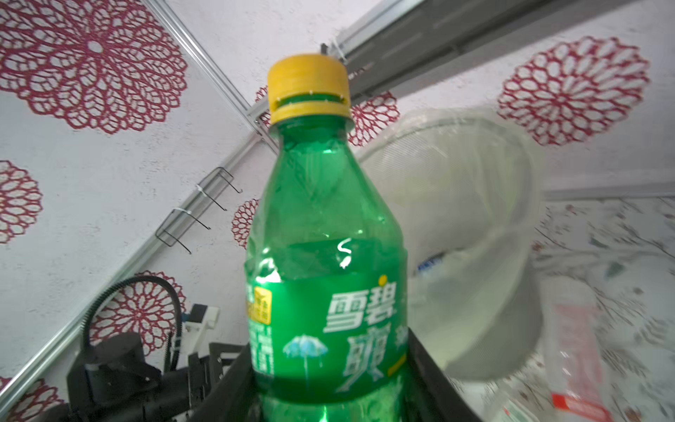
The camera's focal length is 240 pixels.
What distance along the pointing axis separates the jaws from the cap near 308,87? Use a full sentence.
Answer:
In the pointing direction, the distance still to close between the jaws and the cap near 308,87 is 2.0 cm.
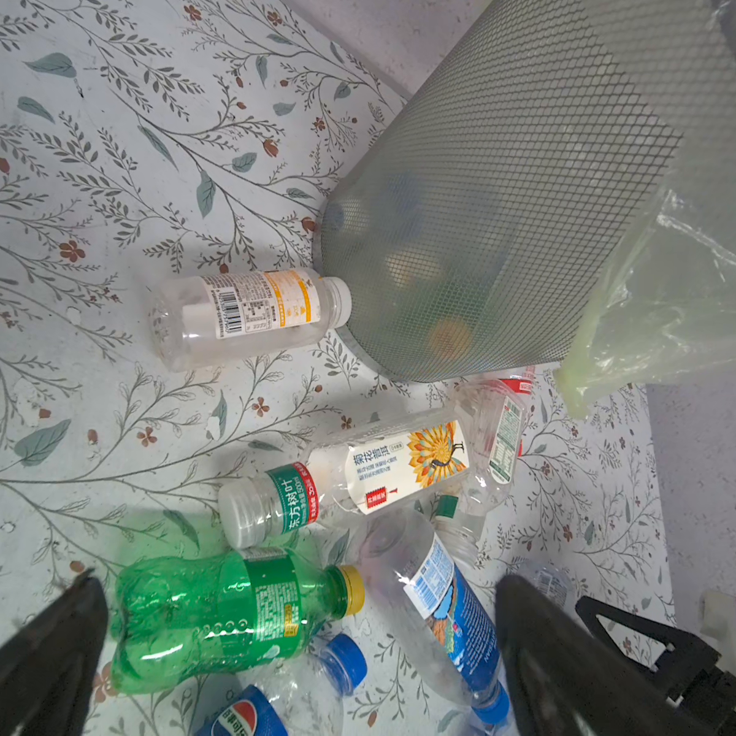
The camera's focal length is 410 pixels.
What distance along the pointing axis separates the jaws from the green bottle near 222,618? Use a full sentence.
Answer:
In the pointing direction, the distance still to close between the jaws and the green bottle near 222,618 is 8.3 cm.
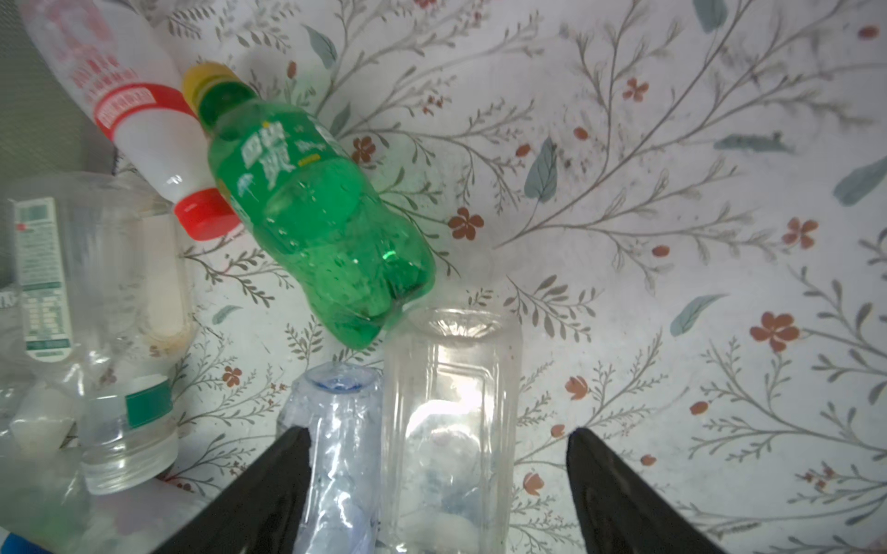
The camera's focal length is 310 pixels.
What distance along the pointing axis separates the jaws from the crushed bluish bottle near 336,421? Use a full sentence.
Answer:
In the pointing direction, the distance still to close between the jaws and the crushed bluish bottle near 336,421 is 3.9 cm.
